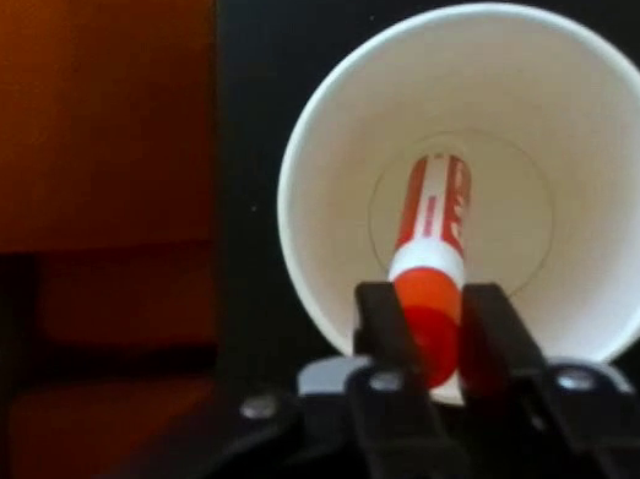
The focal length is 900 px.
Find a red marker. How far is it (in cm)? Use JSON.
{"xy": [428, 288], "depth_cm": 17.5}
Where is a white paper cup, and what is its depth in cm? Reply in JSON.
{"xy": [488, 77], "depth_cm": 22.6}
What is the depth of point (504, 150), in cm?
25.4
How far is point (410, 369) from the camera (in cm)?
13.2
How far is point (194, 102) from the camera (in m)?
0.519
